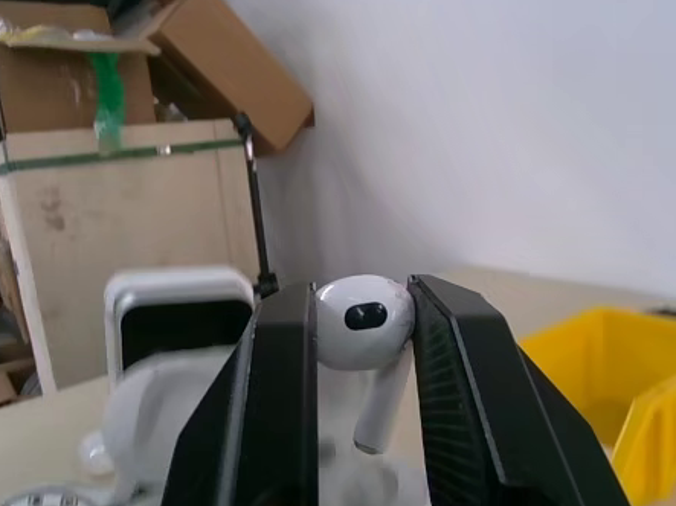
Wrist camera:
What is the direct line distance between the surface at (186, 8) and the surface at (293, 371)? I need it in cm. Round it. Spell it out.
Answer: One hundred three centimetres.
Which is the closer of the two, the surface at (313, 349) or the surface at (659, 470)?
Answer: The surface at (313, 349).
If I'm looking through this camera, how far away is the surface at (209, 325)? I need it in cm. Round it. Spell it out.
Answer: Nineteen centimetres.
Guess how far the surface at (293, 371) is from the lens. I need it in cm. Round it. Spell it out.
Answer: Seven centimetres.
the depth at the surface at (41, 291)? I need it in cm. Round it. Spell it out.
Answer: Ninety-two centimetres.
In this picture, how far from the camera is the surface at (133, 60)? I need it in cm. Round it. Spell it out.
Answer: Ninety-seven centimetres.
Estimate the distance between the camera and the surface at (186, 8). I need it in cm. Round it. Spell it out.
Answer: Ninety-nine centimetres.
